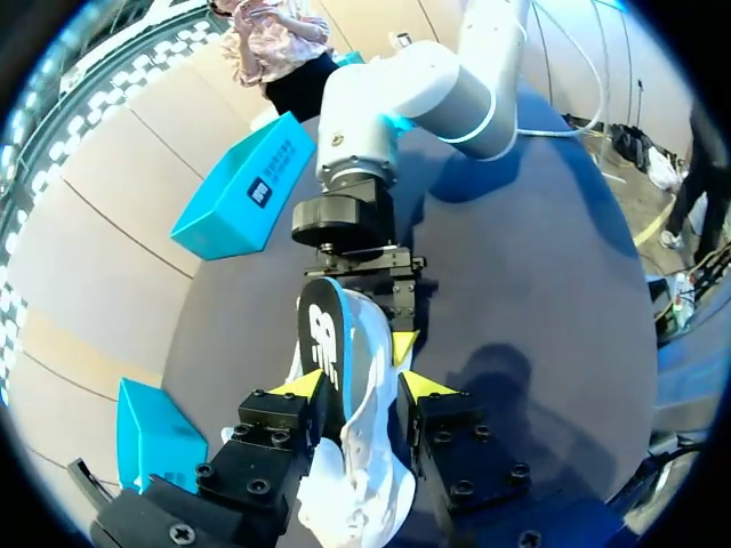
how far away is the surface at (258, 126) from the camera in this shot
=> 162.3 cm
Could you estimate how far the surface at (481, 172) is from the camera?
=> 31.9 cm
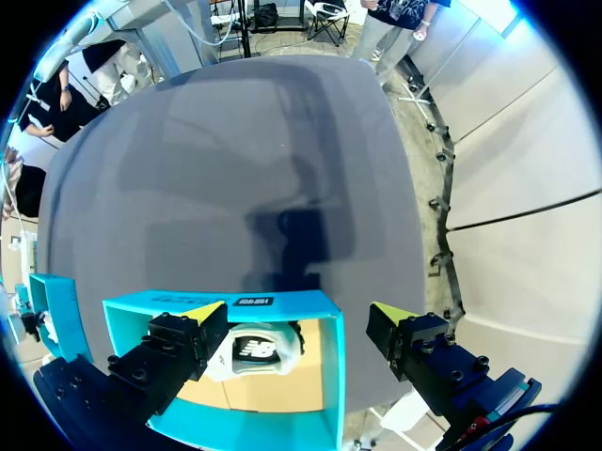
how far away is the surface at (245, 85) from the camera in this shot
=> 40.2 cm
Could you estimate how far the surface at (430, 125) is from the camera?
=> 128.9 cm
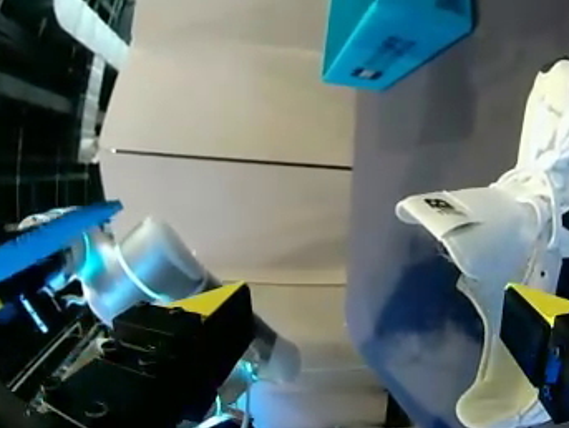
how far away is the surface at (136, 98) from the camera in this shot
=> 164.8 cm
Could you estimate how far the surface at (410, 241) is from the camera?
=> 56.9 cm
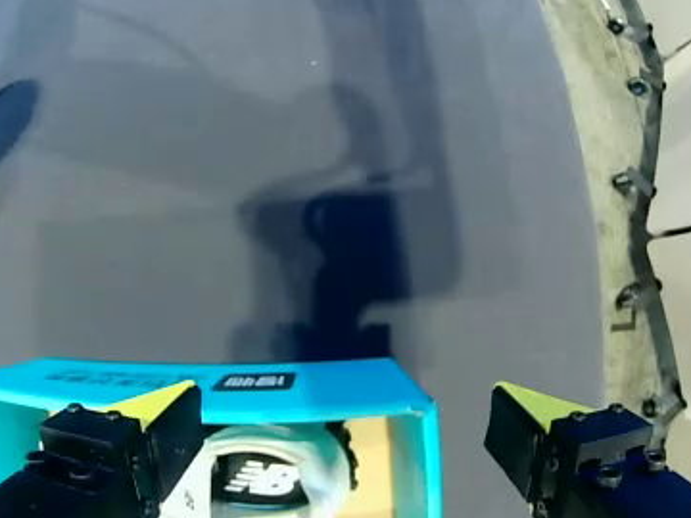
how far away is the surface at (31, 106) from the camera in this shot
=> 35.3 cm
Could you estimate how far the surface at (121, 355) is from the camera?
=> 34.1 cm
